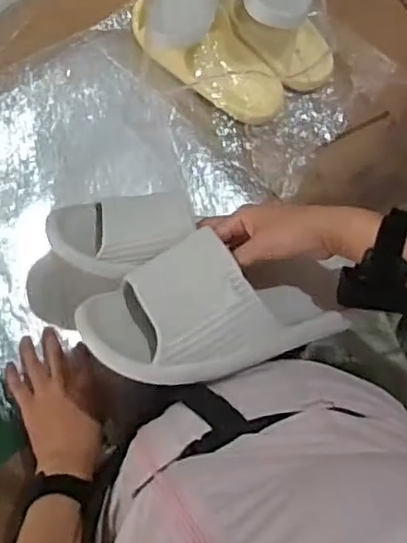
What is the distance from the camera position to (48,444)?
571 mm

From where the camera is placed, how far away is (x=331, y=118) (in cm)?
72.7

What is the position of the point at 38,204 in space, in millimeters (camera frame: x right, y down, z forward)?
(-209, -88, 688)

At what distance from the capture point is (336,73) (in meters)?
0.72

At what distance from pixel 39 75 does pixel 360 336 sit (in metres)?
0.52

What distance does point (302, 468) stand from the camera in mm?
323

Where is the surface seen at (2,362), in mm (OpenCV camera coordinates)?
(-225, 95, 637)

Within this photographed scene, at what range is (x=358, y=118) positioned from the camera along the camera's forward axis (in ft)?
2.40

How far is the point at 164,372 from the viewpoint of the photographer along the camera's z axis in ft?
1.59

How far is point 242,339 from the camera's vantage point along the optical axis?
497 millimetres

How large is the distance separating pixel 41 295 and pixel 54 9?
40.4 cm

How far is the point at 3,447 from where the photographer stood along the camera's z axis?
2.117 feet

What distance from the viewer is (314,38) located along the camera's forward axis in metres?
0.71

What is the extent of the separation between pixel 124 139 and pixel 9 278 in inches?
8.82

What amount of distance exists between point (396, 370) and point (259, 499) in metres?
0.38

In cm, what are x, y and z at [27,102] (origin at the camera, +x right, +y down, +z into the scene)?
(-23.6, -22.7, 70.3)

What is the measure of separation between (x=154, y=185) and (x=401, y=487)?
0.49 m
